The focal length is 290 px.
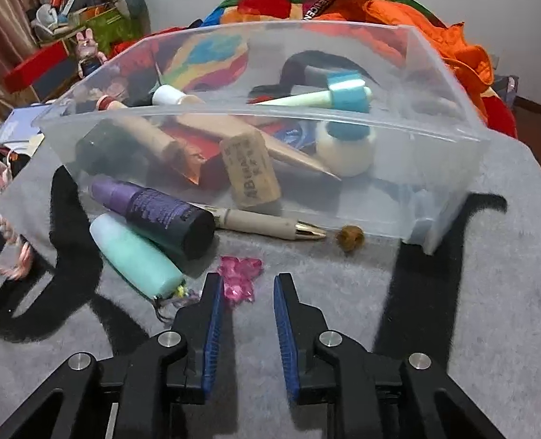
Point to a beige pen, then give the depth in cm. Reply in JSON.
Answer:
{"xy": [269, 225], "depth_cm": 15.5}

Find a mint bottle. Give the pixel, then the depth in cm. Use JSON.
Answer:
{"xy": [137, 259], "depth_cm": 13.9}

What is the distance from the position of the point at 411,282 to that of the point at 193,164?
0.126 meters

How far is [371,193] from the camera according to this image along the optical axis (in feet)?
0.421

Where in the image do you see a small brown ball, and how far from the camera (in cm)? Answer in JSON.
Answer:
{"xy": [350, 237], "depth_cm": 14.5}

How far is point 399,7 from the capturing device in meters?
0.378

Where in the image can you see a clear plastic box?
[456, 161]

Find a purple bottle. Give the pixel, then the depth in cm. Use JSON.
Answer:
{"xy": [155, 211], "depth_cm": 13.8}

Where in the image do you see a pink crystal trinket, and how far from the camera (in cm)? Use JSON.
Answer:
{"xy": [240, 274], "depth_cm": 14.3}

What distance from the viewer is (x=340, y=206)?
142 millimetres

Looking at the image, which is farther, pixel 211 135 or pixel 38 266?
pixel 38 266

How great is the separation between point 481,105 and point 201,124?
48.7 centimetres

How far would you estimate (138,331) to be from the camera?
12.5 centimetres

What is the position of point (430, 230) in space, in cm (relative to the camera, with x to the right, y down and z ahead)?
(8.3, 0.6, 13.7)

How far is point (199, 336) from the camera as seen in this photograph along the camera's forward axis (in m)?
0.080

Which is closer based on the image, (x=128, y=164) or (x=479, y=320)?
(x=479, y=320)

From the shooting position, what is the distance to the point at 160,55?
24.9 centimetres

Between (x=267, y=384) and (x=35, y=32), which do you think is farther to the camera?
(x=35, y=32)

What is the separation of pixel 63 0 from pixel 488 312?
7.411 feet

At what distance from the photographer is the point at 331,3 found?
0.452m

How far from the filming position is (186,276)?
0.146m

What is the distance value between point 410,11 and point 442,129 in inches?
18.87

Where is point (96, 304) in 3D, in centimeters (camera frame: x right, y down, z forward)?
(-9.3, 4.7, 13.5)
